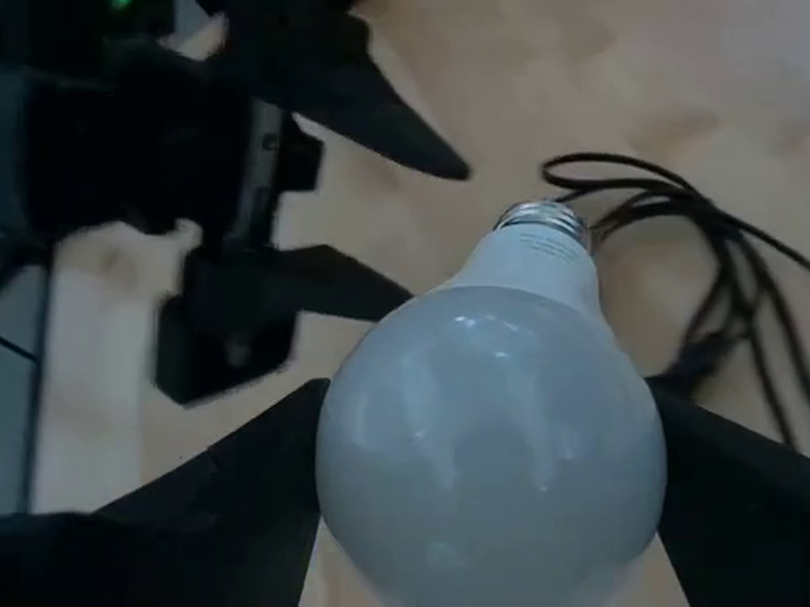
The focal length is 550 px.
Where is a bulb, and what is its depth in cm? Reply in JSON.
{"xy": [490, 445], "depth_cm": 7.4}
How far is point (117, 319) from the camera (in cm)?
47.1
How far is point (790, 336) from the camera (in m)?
0.226
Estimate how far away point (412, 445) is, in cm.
7.5
